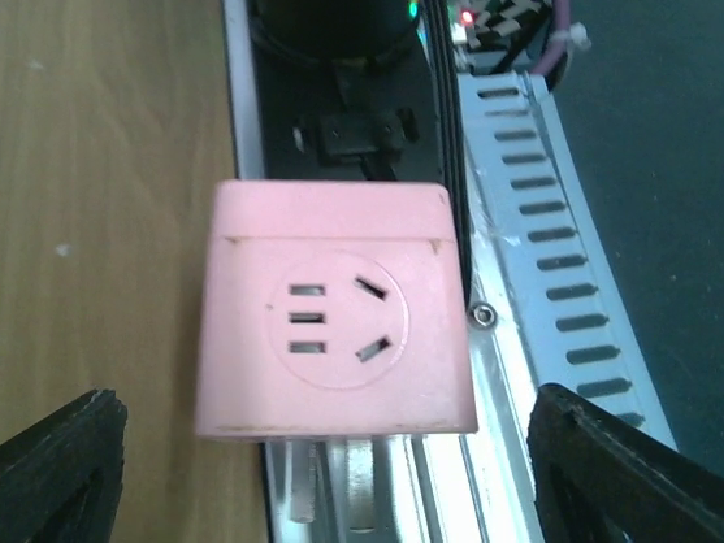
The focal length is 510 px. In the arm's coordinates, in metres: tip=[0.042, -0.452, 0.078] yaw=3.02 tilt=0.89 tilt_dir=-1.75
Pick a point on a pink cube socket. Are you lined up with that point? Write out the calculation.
Pink cube socket: at (337, 335)
Going straight down, the gripper lands at: (323, 423)
Offset right in the image ≈ 0.003 m
Offset up in the image ≈ 0.017 m
Image right, in the arm's axes = (cos(yaw), sin(yaw)) = (cos(3.02), sin(3.02)) = (-0.993, 0.121)
Image up, in the arm's axes = (-sin(yaw), cos(yaw)) = (-0.121, -0.993)
Move = offset right × image right + offset up × image up = 0.003 × (-0.993, 0.121) + 0.017 × (-0.121, -0.993) = (-0.005, -0.017) m
Goal = tip + move = (0.042, -0.452) + (-0.005, -0.017) = (0.037, -0.469) m
Length of the move = √((-0.005)² + (-0.017)²) = 0.018 m
Lined up (within 0.02 m)? 0.018 < 0.02, so yes
